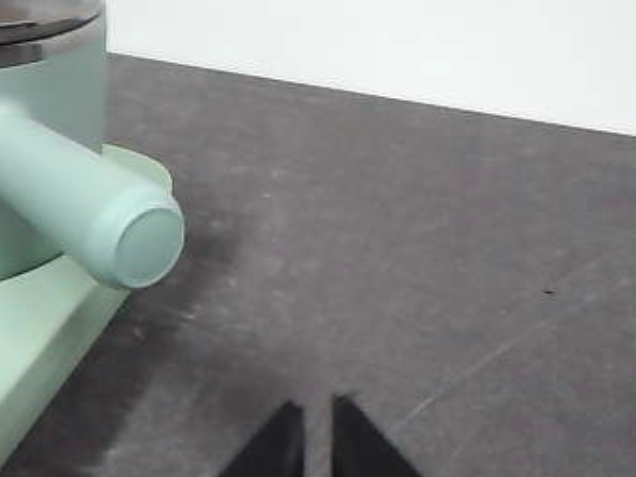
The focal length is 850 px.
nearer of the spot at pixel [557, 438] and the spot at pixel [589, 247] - The spot at pixel [557, 438].
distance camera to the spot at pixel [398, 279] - 17.7 inches.
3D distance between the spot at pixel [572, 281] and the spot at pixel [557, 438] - 5.5 inches.
